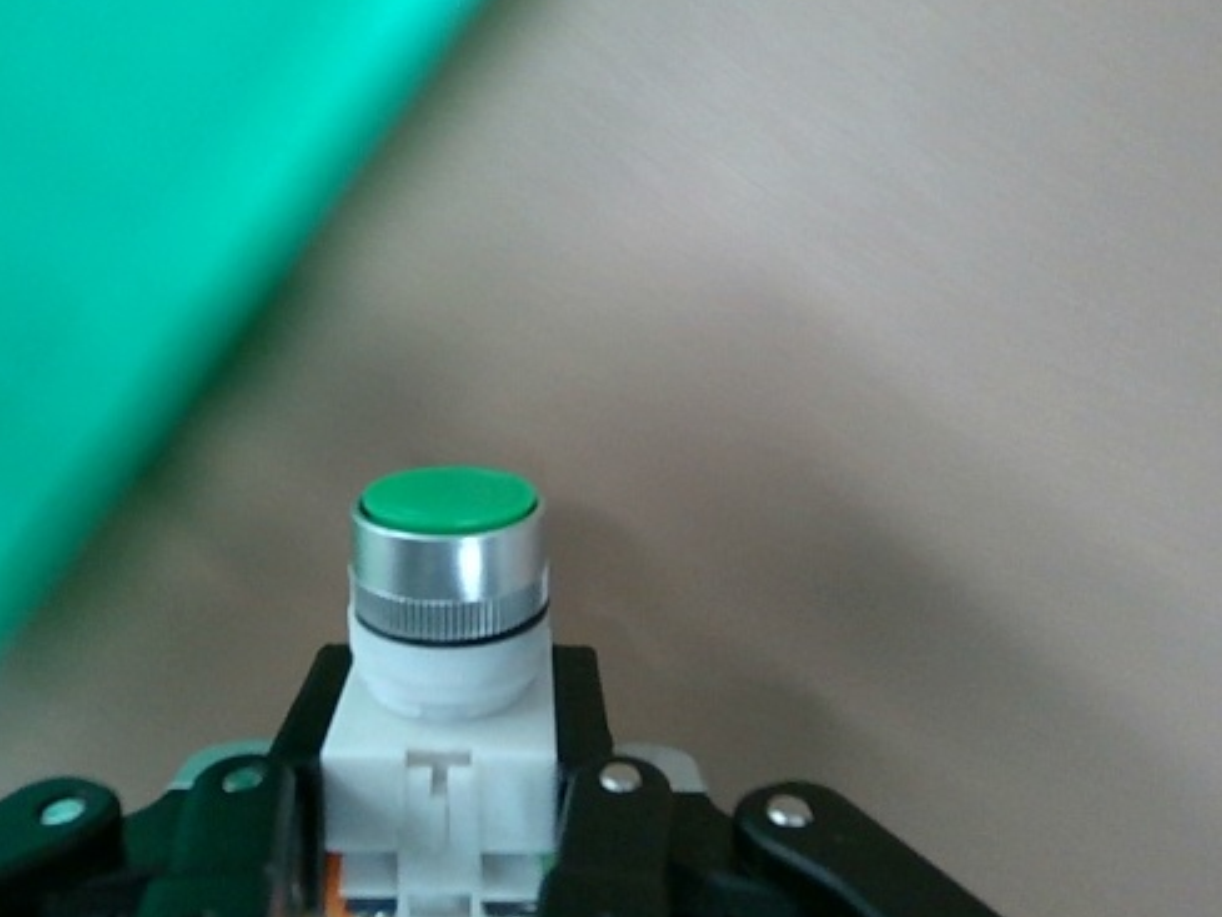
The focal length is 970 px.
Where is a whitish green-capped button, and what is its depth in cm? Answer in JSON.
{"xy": [448, 550], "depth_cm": 12.2}
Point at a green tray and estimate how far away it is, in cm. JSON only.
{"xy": [76, 3], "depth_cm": 20.2}
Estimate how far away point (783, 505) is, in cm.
18.6
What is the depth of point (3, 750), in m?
0.229
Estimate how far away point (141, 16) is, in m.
0.200
